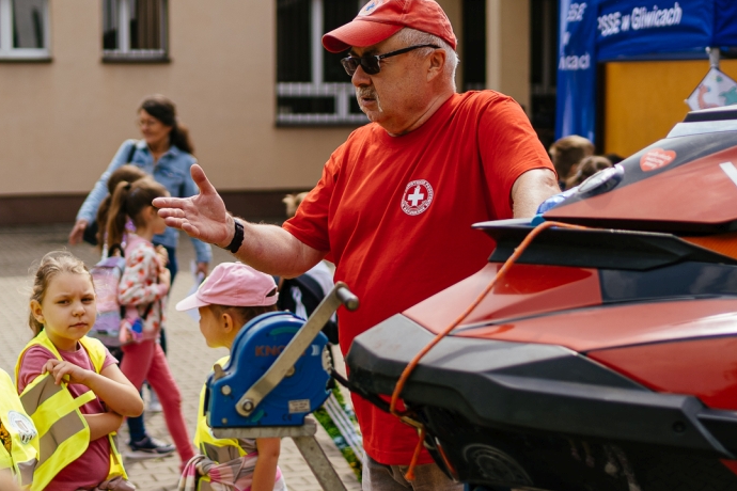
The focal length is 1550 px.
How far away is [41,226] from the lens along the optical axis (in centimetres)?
2379

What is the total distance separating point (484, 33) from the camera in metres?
26.9

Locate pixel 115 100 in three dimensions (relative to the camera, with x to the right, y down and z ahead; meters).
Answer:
(-3.90, -2.22, 23.97)

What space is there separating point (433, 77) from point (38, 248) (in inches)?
688

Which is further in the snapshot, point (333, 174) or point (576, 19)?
point (576, 19)

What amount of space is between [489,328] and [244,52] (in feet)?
72.2

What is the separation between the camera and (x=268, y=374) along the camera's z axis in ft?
10.3

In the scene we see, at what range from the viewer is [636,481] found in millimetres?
2820

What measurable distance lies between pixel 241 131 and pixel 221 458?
65.9 feet

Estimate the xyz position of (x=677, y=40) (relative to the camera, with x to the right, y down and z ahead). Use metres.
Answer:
(1.83, -1.22, 9.34)

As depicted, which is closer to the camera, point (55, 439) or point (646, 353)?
point (646, 353)

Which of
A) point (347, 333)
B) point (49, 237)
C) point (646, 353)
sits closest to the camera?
point (646, 353)

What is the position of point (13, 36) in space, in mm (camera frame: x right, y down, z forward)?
(-5434, -3186, 23802)

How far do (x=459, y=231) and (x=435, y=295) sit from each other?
428 millimetres

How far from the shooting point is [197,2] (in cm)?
2431

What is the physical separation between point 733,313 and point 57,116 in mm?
21738

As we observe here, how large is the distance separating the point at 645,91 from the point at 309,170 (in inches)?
374

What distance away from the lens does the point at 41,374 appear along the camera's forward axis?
491cm

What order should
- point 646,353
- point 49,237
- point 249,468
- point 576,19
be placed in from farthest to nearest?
point 49,237
point 576,19
point 249,468
point 646,353

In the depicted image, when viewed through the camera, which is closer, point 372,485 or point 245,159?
point 372,485

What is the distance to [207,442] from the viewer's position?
16.0 ft

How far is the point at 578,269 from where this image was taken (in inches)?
120

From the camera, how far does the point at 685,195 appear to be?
9.95 feet
